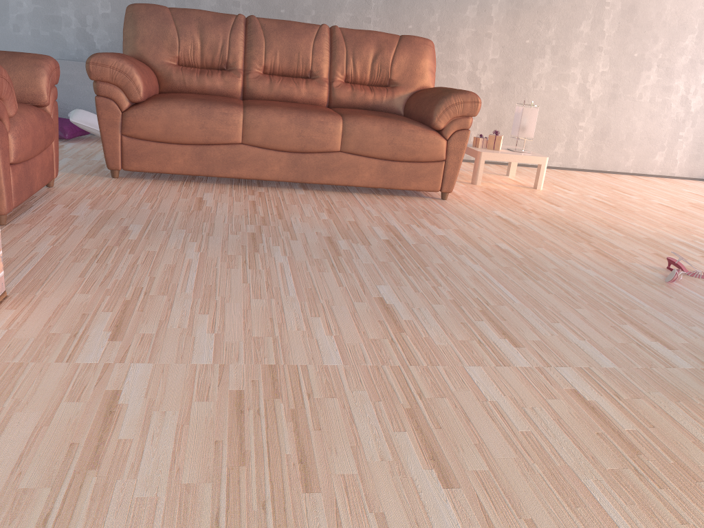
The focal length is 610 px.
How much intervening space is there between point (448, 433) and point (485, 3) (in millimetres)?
4622

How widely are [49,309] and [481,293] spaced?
1.41 metres

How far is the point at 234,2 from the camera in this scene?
4.75m

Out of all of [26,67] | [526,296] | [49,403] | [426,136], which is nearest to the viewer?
[49,403]

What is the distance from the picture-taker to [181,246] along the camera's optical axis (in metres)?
2.36

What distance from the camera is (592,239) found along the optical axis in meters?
3.17

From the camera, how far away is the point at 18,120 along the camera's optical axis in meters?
2.42

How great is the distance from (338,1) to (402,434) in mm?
4345

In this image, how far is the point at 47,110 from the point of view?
2849mm

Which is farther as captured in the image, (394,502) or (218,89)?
(218,89)

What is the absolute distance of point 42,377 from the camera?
1.37 metres

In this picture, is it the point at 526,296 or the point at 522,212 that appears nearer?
the point at 526,296

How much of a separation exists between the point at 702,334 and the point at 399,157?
6.46ft

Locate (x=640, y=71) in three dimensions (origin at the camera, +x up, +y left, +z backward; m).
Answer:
(1.74, -2.61, -5.51)

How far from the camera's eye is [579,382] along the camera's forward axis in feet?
5.32

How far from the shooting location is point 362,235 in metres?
2.78

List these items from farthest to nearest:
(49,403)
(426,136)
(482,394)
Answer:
(426,136) → (482,394) → (49,403)

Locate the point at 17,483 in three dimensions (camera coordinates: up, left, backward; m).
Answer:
(-0.38, 0.57, -1.05)

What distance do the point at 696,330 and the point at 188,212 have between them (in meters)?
2.14

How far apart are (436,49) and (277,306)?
3887mm

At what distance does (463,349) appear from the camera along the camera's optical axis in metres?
1.74

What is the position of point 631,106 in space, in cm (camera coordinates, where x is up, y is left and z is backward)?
(145, -257, -561)
